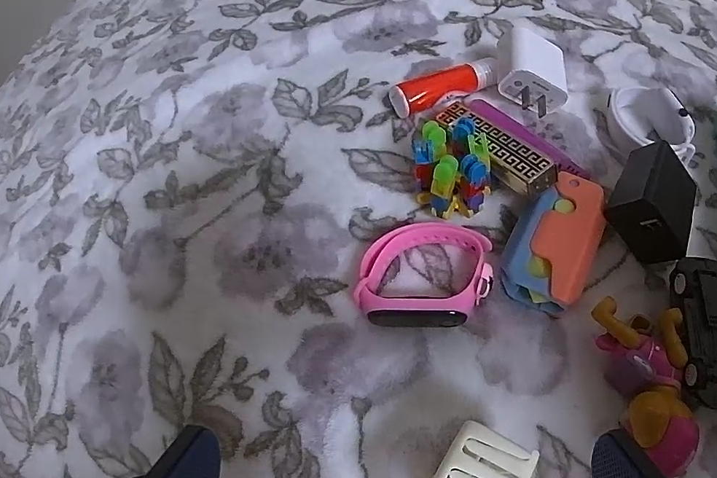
1. From this photo, how wide is the pink watch seen at (388, 312)?
6.2 cm
2. Estimate how far the black toy car seen at (704, 288) lies from the pink watch seen at (388, 312) in the physical scene.
14.9 cm
3. What's the camera depth reading for the orange-and-blue toy seen at (549, 253)?
19.5 cm
4. Camera-to-black toy car seen at (704, 288) range?
17.5 cm
